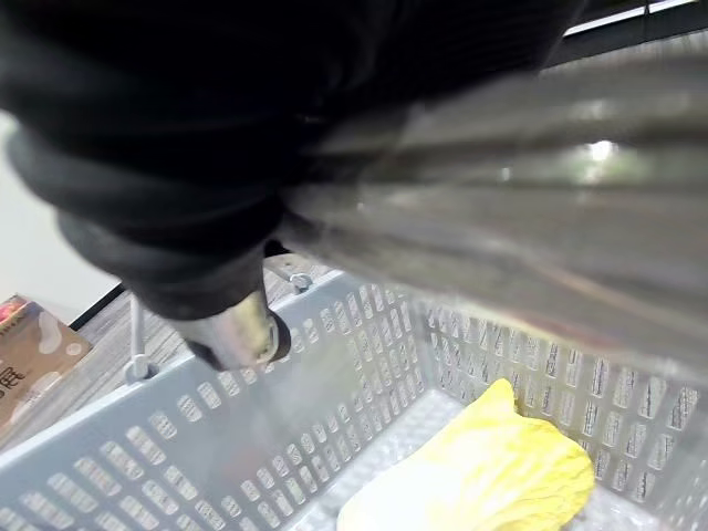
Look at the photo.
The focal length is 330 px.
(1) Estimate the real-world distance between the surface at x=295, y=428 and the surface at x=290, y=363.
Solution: 2.1 inches.
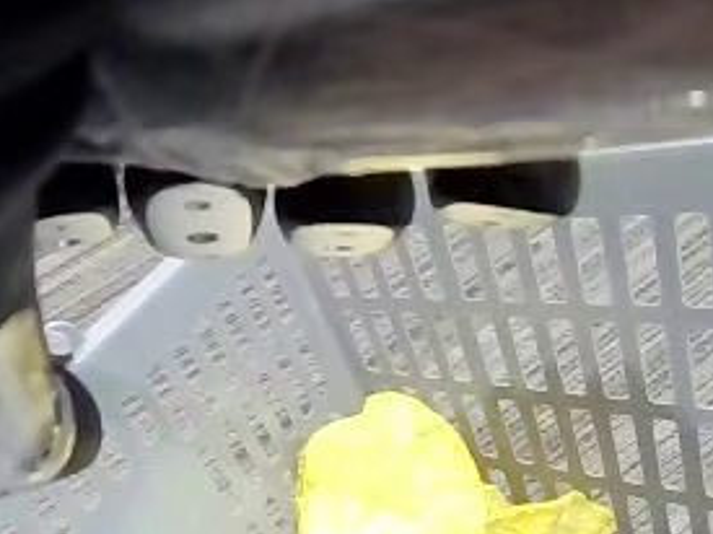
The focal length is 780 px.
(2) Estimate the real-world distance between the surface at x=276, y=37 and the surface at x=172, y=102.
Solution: 0.5 inches.
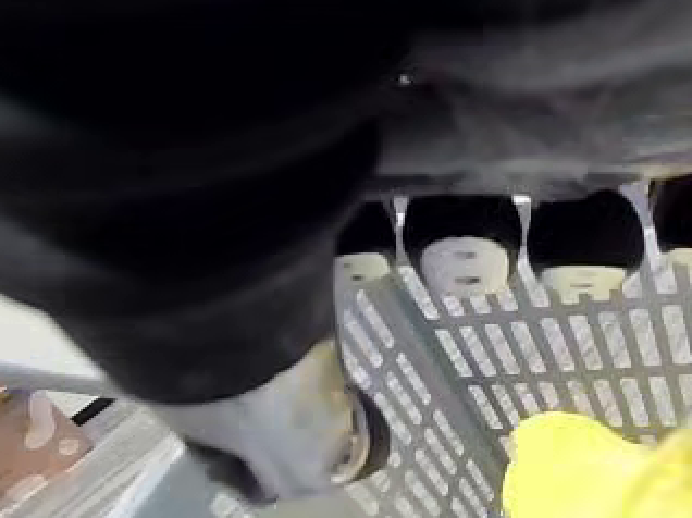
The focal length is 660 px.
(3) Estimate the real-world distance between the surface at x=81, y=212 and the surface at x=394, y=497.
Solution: 10.6 inches.
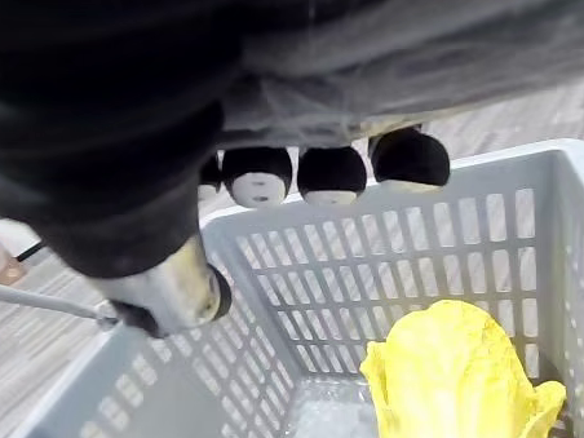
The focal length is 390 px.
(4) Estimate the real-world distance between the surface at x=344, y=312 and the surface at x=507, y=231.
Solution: 5.2 inches.
